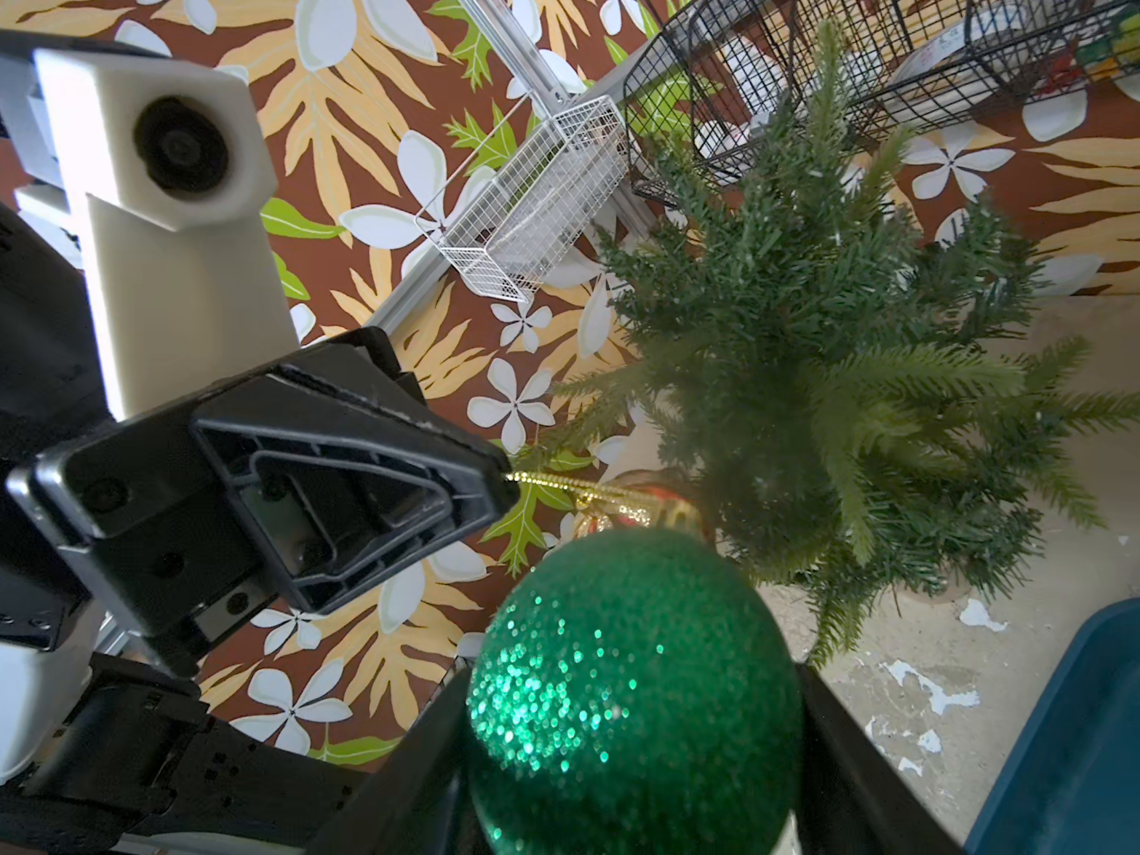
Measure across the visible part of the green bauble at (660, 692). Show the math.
Physical size ≈ 5.1 cm
Opposite edges: (469, 692), (798, 692)
Size in the image = 798 − 469 = 329 px
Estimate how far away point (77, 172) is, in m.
0.108
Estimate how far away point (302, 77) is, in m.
0.591
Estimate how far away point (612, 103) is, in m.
0.642
